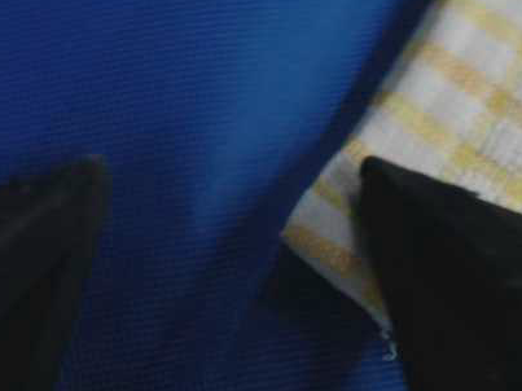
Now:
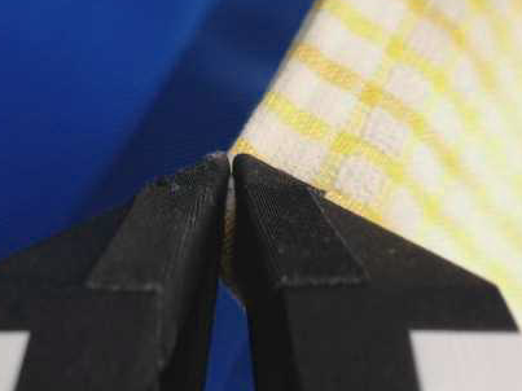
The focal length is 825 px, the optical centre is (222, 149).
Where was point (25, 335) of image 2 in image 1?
moved
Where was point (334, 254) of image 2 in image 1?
on the gripper
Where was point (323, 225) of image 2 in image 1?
on the gripper
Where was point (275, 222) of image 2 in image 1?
on the gripper
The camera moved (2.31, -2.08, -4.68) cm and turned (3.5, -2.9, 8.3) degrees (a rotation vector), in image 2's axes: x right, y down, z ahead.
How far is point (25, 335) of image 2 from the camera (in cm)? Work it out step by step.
Match in image 1: it moved, so can't triangulate
Estimated depth ≈ 7.2 cm
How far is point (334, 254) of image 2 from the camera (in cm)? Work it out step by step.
Match in image 1: it moves with the camera, so can't triangulate
Estimated depth ≈ 9.0 cm
